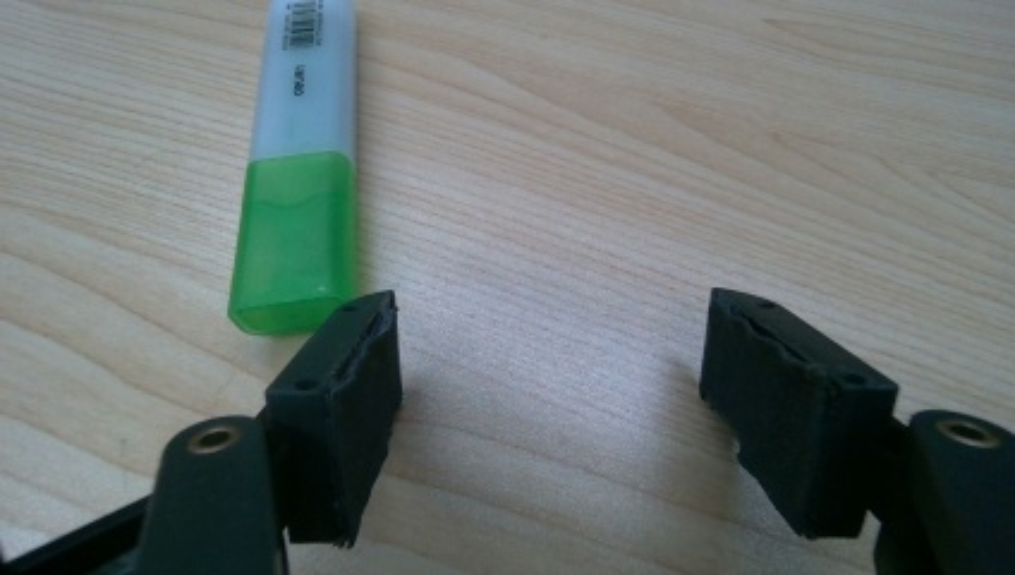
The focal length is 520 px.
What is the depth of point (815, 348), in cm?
7.0
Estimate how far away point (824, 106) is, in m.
0.153
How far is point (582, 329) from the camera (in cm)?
11.5
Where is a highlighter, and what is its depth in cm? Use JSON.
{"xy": [293, 269], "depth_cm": 10.4}
